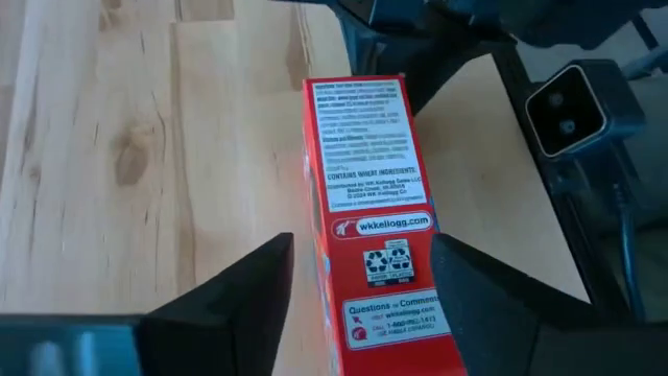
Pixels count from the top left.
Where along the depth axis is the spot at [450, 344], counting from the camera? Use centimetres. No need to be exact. 11 cm
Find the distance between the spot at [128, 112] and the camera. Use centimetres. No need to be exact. 20 cm
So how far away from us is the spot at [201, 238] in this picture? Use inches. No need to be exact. 7 in
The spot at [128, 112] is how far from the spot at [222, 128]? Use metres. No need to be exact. 0.06 m
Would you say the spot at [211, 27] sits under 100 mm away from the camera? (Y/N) N
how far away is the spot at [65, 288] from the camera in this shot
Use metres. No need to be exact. 0.17 m
